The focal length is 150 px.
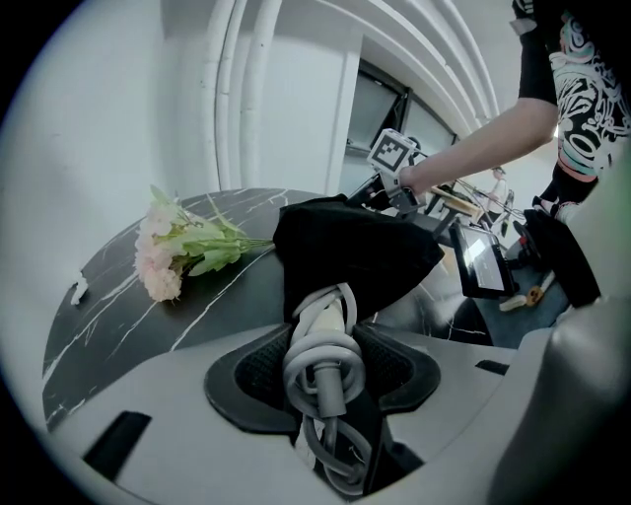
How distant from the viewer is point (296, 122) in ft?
2.29

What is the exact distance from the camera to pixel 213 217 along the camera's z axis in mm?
297

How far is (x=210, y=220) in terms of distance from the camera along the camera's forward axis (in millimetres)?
286

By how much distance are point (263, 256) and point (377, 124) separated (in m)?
2.05

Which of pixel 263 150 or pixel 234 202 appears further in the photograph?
pixel 263 150

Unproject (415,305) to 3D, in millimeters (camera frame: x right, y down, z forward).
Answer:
(131, 72, 177)

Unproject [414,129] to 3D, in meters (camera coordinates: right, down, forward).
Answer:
(1.168, -1.505, 1.328)

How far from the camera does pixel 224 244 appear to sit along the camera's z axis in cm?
17.4

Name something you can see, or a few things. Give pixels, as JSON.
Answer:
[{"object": "bag", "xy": [355, 246]}, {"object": "coiled grey-white hair dryer cord", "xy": [323, 361]}]

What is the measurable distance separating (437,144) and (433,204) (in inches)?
52.30

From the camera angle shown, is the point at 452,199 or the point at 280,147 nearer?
the point at 280,147

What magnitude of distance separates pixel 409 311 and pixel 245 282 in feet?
0.70

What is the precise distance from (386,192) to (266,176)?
0.76 m

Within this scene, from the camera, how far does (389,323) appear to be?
0.15 meters

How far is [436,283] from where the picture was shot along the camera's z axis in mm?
214

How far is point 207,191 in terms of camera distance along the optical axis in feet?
1.82

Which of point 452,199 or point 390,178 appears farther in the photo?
point 452,199

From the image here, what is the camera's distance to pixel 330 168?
1.00 m
